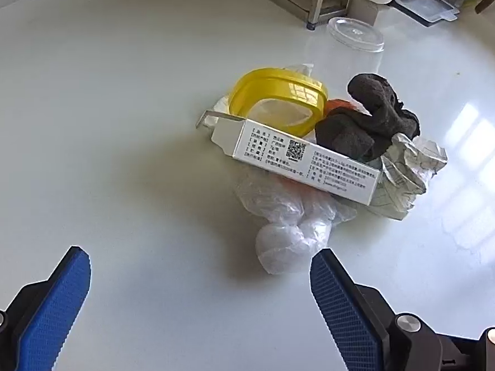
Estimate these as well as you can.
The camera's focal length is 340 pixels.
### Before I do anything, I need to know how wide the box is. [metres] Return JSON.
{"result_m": 0.025}

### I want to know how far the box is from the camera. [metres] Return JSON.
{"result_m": 0.204}

